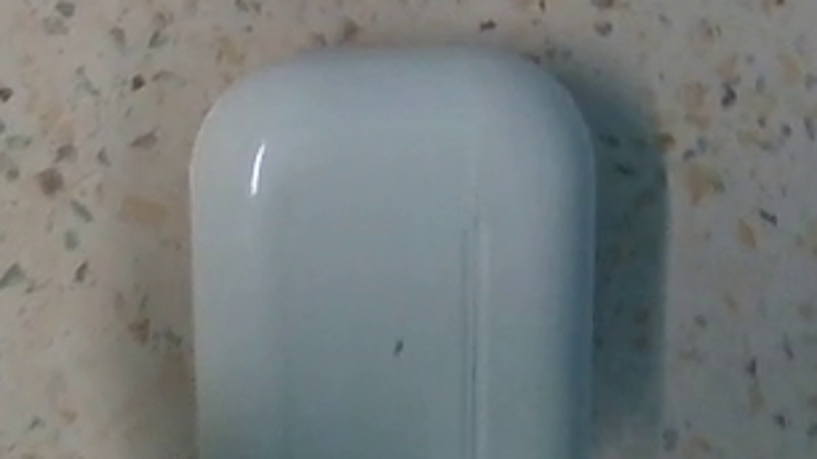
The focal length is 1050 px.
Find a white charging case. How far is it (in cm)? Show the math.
Location: (388, 305)
Edges: (193, 309), (594, 309)
Size in the image = 594 − 193 = 401 px
Real size ≈ 4.4 cm
Distance from the camera = focal length × real size ÷ size in the image = 1050 × 4.4 ÷ 401 = 11.5 cm
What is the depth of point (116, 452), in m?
0.129
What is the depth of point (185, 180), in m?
0.125
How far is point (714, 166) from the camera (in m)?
0.131
